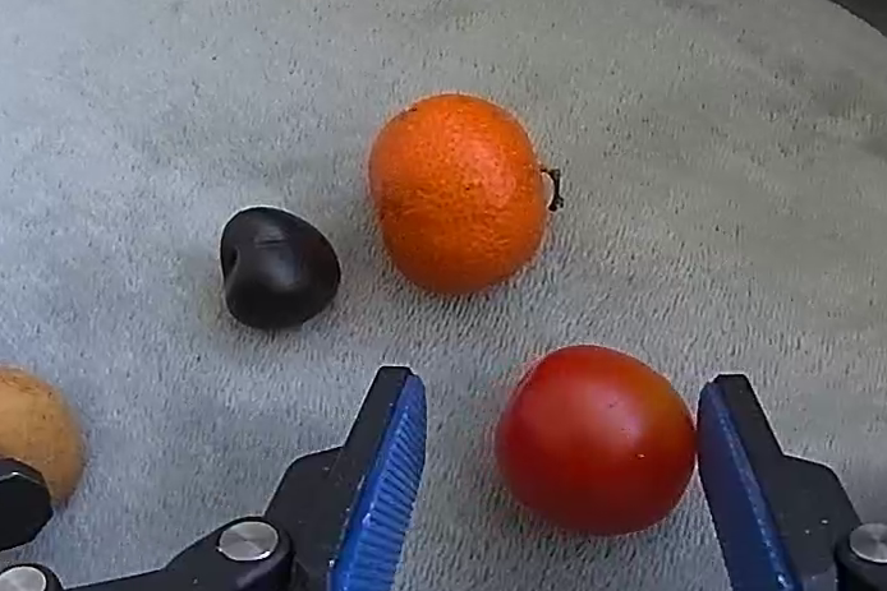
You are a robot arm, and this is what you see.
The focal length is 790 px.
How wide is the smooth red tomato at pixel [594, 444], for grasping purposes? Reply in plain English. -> The smooth red tomato at pixel [594, 444] is approximately 31 millimeters in width.
